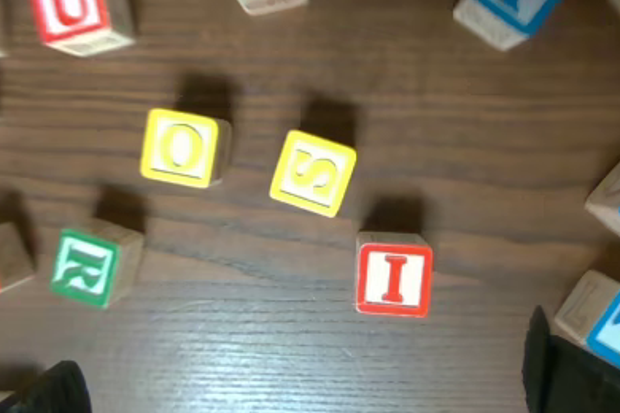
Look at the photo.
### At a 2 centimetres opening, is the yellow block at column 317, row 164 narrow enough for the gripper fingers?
no

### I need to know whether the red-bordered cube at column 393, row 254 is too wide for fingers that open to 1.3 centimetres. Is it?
yes

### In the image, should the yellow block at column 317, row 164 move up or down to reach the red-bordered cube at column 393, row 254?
down

